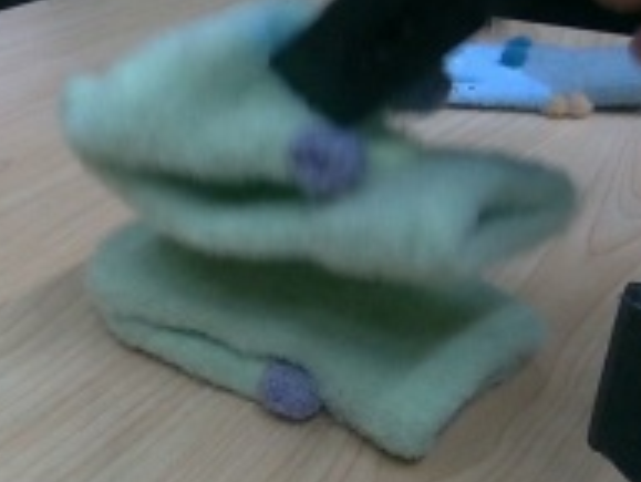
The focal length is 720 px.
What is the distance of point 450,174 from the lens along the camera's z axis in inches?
6.12

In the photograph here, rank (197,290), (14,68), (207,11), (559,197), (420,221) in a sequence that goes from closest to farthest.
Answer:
(420,221) < (559,197) < (197,290) < (14,68) < (207,11)

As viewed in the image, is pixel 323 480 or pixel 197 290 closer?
pixel 323 480

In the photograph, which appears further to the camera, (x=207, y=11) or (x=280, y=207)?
(x=207, y=11)

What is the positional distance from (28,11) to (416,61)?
488mm

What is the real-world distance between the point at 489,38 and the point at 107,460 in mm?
370

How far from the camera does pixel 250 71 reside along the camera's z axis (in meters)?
0.158

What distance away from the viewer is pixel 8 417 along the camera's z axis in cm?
17.4

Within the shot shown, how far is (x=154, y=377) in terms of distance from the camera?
0.191 m

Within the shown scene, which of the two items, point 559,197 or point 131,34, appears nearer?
point 559,197

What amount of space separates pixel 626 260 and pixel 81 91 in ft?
0.586

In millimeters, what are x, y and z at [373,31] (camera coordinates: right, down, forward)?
(9, -40, 145)

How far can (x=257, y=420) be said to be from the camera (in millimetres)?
180

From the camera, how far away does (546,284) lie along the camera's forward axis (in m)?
0.239

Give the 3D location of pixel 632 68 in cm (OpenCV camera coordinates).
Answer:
(13.5, -7.6, 36.0)

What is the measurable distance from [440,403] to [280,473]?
0.039 metres

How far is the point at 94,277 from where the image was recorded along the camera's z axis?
0.647ft

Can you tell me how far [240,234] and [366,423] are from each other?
5.3cm

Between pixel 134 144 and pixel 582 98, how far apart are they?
0.250 m

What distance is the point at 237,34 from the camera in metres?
0.158

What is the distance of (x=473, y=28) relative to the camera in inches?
5.57

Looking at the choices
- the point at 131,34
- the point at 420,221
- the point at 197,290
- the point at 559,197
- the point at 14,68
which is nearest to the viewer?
the point at 420,221

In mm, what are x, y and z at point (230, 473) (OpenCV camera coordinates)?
(-21, 54, 165)
